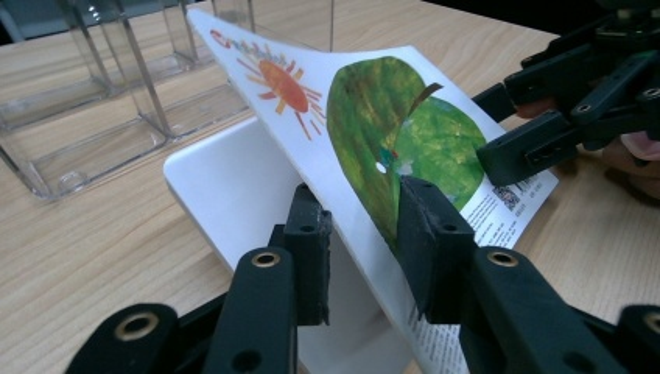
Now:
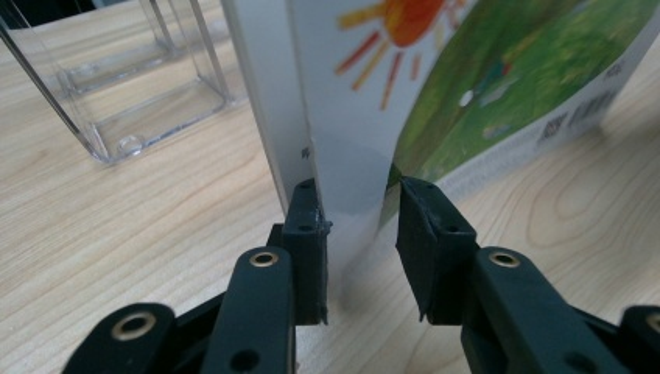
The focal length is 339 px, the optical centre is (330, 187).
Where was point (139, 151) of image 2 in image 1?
[81, 187]
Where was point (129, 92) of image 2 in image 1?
[66, 129]
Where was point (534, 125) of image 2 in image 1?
hidden
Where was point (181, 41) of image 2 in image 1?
[119, 78]
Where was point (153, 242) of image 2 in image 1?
[102, 271]
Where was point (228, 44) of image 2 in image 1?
[169, 82]
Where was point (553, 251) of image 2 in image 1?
hidden
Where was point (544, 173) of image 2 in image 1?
hidden
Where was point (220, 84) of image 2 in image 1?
[161, 122]
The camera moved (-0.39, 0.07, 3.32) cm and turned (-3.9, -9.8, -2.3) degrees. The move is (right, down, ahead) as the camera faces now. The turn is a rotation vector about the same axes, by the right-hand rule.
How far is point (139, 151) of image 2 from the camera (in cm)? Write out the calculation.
Same point in image 1: (81, 187)
Lens distortion: small
Without the rotation = (81, 187) rotated by (3.9, 9.8, 2.3) degrees = (161, 157)
Parallax in x = 161 - 139 = 22 px
Pixels from centre = 161 - 330 = -169 px
Depth = (focal length * move right - pixels from centre * move ahead) / parallax = (339 * (-0.39) - (-169) * 3.32) / 22 = (-132.21 - (-561.08)) / 22 = 428.87 / 22 = 19.5 cm
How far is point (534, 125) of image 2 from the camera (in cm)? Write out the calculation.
Same point in image 1: hidden, so can't triangulate
Estimated depth ≈ 14.1 cm
